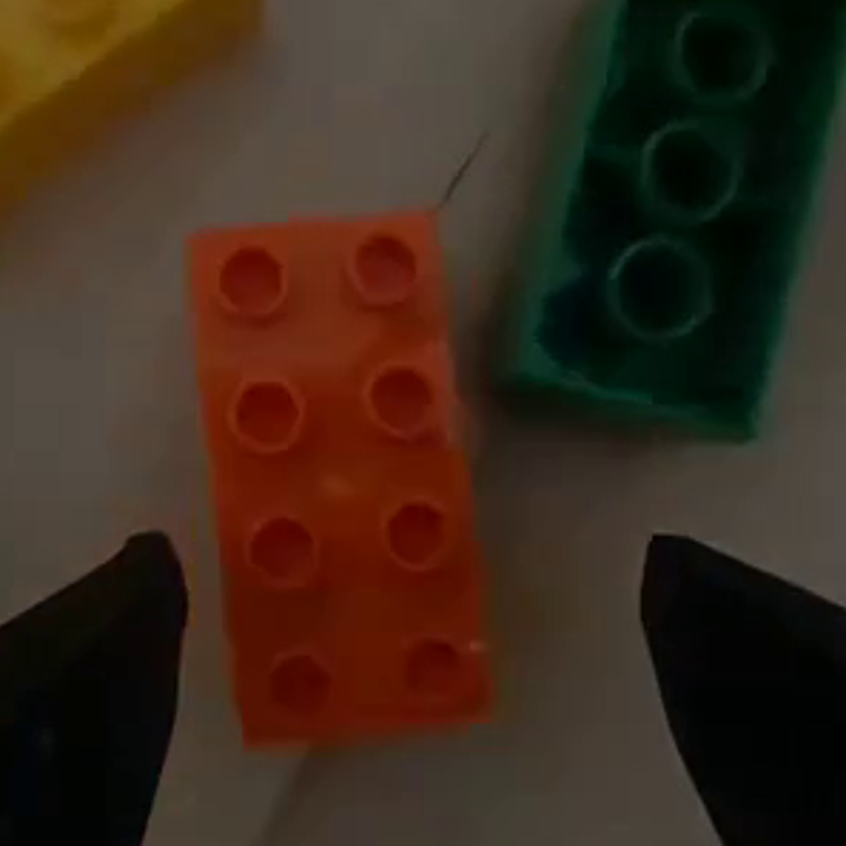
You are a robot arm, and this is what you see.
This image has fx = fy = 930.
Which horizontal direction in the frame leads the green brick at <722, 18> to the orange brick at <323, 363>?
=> left
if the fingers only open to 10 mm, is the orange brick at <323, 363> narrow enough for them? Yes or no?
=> no
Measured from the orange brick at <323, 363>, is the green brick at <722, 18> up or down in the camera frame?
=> up
